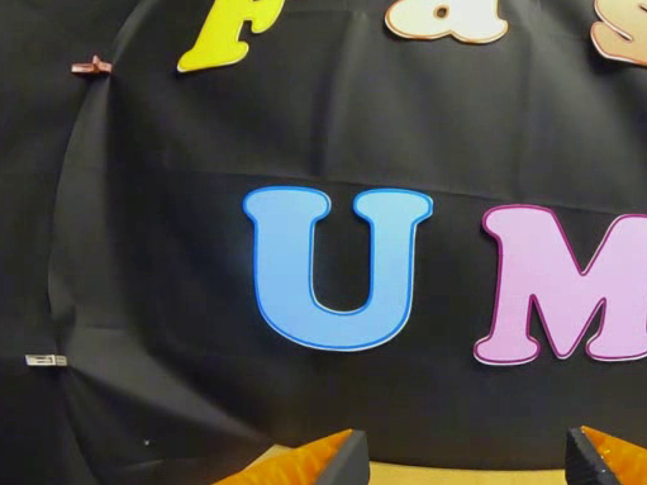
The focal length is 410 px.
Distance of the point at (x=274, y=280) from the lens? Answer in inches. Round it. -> 29
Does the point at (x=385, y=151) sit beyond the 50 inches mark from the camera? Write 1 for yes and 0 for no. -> 0
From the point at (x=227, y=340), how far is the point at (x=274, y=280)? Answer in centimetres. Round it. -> 18
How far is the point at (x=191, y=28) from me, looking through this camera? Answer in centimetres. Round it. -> 82
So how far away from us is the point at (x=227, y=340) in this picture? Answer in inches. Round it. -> 31
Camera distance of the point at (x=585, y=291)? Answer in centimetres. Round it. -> 57
